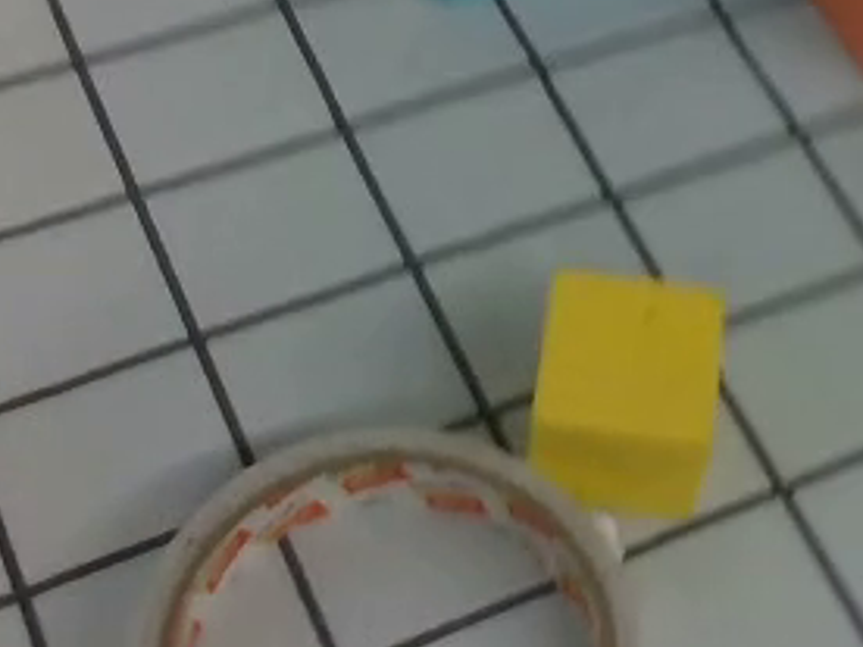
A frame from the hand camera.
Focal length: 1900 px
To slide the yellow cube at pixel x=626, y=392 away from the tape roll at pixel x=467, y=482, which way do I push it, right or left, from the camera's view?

Right

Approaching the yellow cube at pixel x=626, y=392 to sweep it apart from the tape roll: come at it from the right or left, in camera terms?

Left

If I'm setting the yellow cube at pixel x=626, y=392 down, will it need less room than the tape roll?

Yes

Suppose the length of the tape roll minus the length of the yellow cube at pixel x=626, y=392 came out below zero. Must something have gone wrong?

Yes

